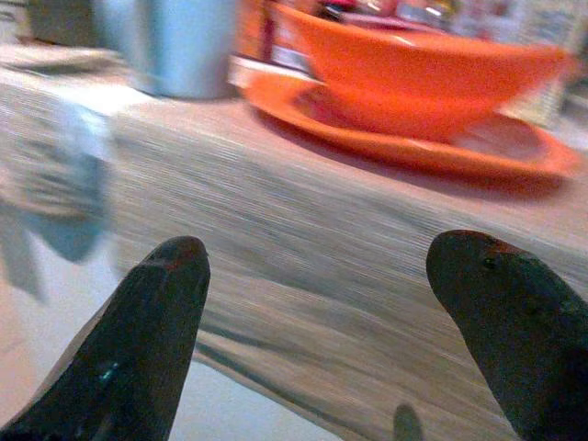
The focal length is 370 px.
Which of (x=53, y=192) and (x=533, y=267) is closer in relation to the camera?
(x=533, y=267)

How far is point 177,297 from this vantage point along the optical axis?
0.075m

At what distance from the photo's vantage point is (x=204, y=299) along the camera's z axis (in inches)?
3.87

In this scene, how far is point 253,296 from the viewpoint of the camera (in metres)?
0.220

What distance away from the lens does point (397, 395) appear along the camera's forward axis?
20.4 centimetres

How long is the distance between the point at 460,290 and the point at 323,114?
191mm

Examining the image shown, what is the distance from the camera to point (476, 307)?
0.081 m

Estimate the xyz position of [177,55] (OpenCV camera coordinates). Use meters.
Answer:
(-0.077, -0.107, 0.247)

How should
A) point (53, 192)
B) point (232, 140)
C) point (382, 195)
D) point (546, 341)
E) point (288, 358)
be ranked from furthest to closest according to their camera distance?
1. point (53, 192)
2. point (288, 358)
3. point (232, 140)
4. point (382, 195)
5. point (546, 341)

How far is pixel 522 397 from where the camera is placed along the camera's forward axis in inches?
2.70

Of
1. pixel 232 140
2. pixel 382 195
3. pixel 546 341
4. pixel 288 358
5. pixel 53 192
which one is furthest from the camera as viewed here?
pixel 53 192

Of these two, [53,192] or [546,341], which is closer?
[546,341]

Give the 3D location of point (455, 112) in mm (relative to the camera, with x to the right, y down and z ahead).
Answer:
(91, -58, 207)

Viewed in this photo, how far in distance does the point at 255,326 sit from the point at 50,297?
28.8cm

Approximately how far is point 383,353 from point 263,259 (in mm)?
81

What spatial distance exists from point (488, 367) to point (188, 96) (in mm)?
247

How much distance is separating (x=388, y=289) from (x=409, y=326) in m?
0.022

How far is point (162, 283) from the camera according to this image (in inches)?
2.79

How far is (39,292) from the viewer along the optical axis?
40.3 cm

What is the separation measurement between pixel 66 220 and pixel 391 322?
0.251 m

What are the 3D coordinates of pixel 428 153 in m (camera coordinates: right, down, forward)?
(0.060, -0.027, 0.162)

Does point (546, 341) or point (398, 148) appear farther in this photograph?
point (398, 148)

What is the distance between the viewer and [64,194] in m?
0.271
